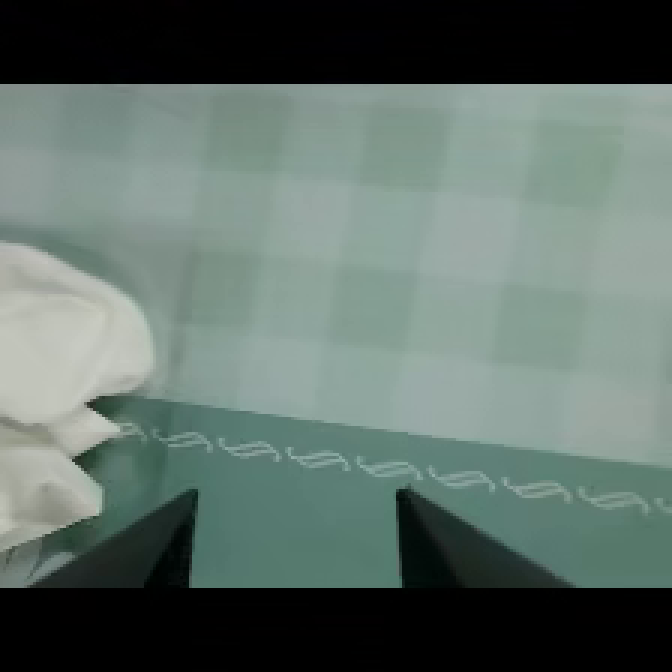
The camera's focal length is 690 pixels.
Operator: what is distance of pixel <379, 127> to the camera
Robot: 330 millimeters
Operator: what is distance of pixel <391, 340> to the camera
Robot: 332 millimeters
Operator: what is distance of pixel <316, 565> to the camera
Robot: 339 millimeters
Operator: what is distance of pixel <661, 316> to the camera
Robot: 316 millimeters
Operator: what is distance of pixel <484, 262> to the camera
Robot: 325 millimeters
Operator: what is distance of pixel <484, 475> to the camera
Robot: 327 millimeters
